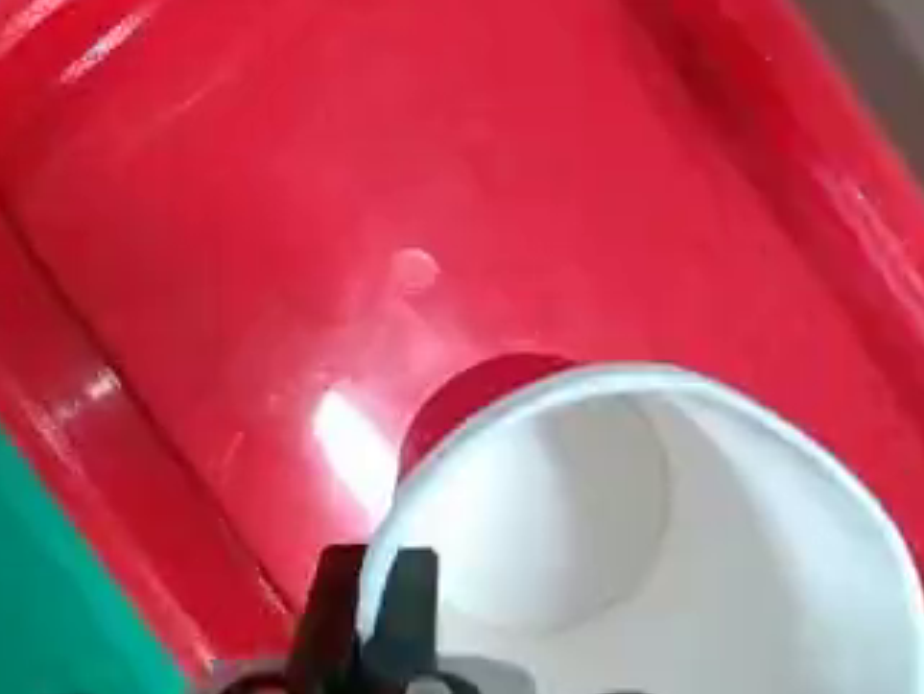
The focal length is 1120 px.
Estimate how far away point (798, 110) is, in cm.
26.8
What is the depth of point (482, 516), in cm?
19.9
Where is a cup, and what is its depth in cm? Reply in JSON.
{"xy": [637, 531], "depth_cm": 19.7}
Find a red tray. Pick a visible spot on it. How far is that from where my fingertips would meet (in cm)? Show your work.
Where the fingertips would meet: at (386, 594), depth ≈ 15.6 cm
Red tray: at (415, 84), depth ≈ 31.4 cm
Ahead = object depth - fingertip depth = 31.4 - 15.6 = 15.8 cm
Right of the fingertips ≈ 0.0 cm
Down from the fingertips ≈ -8.8 cm
Straight-line distance = √(ahead² + right² + down²) = √(15.8² + 0.0² + (-8.8)²) = 18.1 cm
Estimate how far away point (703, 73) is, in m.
0.30
